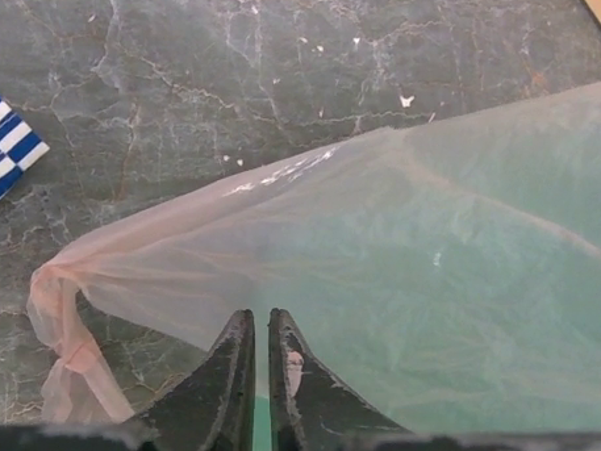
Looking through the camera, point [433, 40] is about 35cm away.
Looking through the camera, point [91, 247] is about 22cm away.
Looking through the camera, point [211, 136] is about 25cm away.
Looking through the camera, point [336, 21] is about 30cm away.
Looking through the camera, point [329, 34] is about 30cm away.
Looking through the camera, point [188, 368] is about 24cm away.
